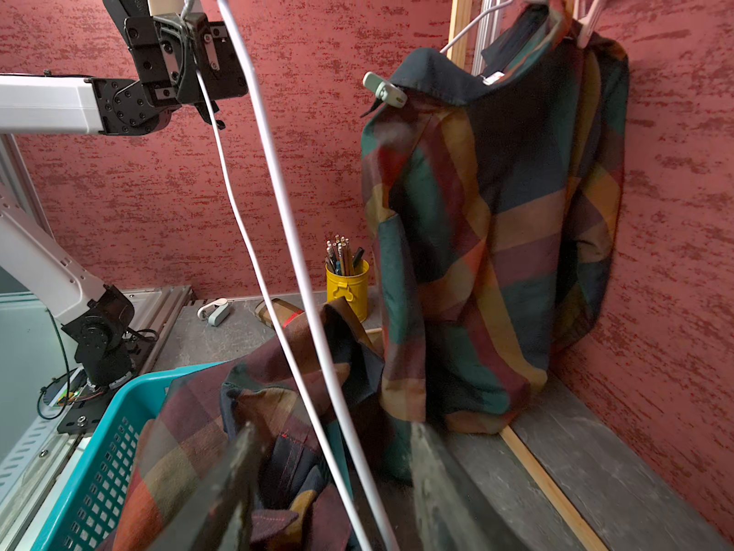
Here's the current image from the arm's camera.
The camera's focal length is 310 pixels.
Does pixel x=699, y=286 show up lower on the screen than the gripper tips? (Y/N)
N
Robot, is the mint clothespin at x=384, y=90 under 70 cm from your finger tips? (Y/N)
Y
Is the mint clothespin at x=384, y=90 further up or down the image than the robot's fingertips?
up
